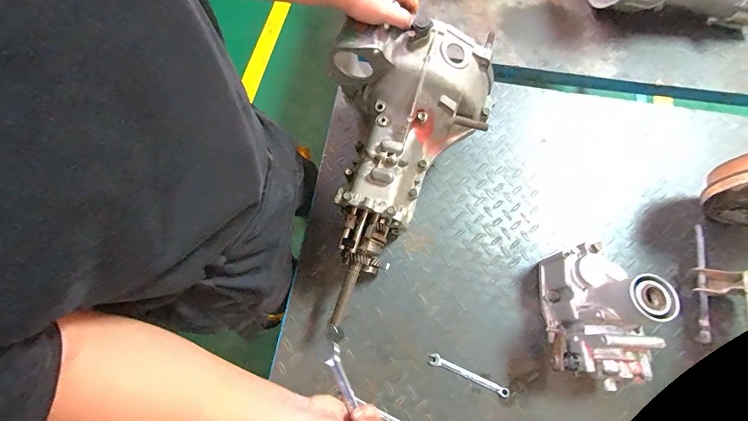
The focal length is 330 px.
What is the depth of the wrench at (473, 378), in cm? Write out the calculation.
Opposite edges: (428, 357), (510, 394)
Actual size parallel to the image plane ≈ 16.1 cm
Apparent size = sqrt((510 - 428)^2 + (394 - 357)^2) = 90 px
Depth = focal length * actual size / apparent size = 330 * 16.1 / 90 = 59.0 cm
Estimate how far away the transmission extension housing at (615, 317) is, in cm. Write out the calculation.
Opposite edges: (601, 245), (602, 386)
Actual size parallel to the image plane ≈ 23.3 cm
Apparent size = sqrt((602 - 601)^2 + (386 - 245)^2) = 141 px
Depth = focal length * actual size / apparent size = 330 * 23.3 / 141 = 54.5 cm
